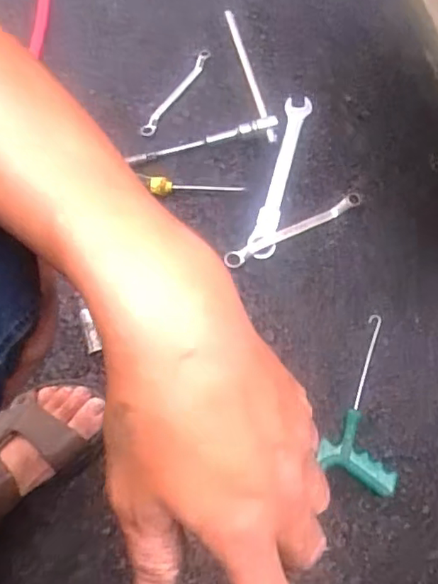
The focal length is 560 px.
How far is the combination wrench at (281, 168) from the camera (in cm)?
72.6
